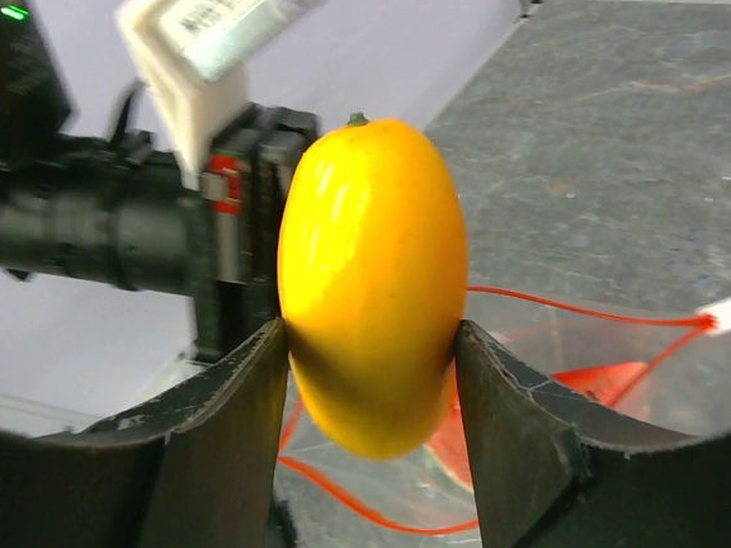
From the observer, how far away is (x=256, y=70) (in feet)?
2.12

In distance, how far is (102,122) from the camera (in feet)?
1.95

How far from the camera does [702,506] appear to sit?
0.04 meters

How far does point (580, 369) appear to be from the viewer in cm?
40.2

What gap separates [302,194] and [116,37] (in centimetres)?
56.8

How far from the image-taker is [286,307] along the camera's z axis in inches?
5.44

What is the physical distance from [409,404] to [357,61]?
658 millimetres

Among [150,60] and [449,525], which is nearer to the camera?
[150,60]

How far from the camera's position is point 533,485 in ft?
0.25

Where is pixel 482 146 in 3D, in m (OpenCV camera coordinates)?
(0.149, -0.161, 0.621)

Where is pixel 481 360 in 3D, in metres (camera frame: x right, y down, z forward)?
(0.027, 0.020, 0.114)

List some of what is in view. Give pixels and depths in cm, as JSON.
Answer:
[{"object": "zipper", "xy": [581, 310], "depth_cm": 42.9}, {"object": "yellow oblong fruit", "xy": [372, 282], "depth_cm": 12.3}]

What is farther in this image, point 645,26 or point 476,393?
point 645,26

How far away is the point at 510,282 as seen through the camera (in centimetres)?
49.1

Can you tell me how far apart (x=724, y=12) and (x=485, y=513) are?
61.7 centimetres

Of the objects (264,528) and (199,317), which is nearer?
(264,528)

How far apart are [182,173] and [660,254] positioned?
39.1 cm

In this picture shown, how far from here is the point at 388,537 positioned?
43.0cm
